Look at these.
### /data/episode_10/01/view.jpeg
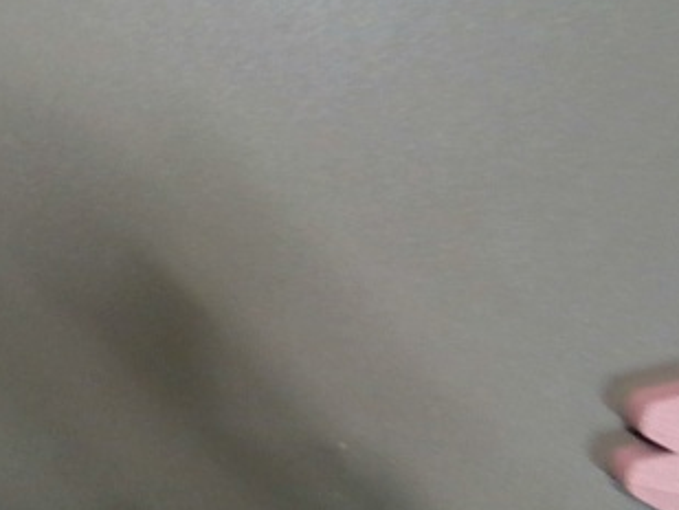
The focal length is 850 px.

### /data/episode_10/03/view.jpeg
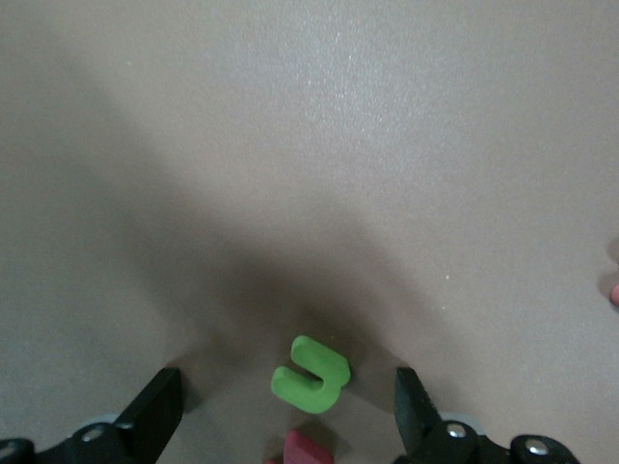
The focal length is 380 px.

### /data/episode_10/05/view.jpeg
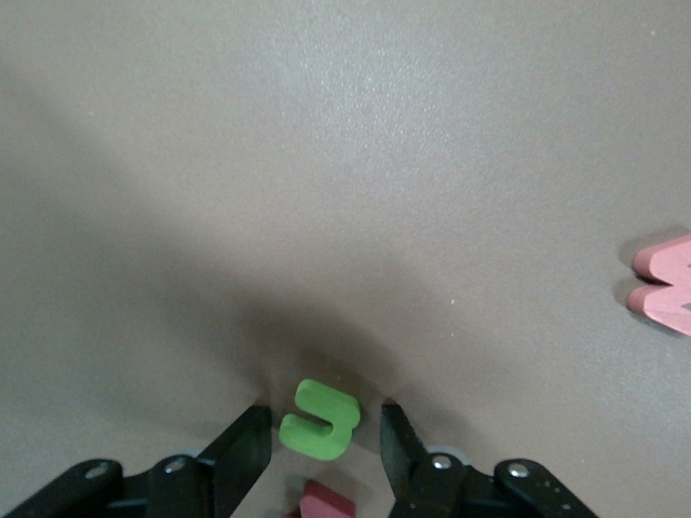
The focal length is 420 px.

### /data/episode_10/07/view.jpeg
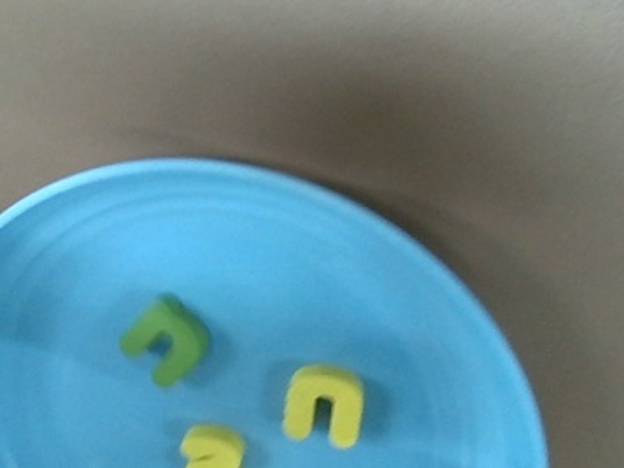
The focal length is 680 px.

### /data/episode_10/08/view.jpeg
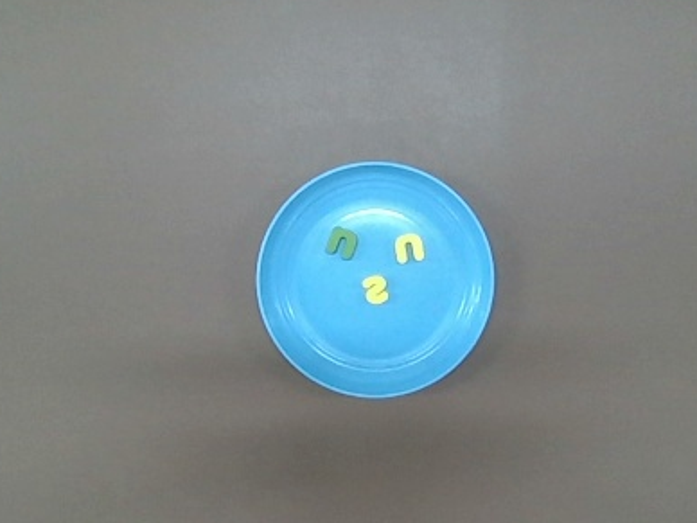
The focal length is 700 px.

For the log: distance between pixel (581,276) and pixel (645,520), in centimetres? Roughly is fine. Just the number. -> 23
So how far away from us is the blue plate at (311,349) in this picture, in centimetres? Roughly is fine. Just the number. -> 60
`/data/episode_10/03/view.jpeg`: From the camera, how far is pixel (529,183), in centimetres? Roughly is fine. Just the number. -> 14
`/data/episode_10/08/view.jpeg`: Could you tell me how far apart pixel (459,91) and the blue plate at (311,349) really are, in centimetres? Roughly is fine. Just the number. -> 25
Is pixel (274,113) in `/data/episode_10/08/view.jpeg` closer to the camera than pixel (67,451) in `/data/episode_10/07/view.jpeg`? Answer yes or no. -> No
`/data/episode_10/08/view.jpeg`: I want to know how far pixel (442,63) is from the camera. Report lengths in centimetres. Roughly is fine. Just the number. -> 58
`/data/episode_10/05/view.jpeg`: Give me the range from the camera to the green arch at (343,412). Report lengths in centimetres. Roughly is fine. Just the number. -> 14
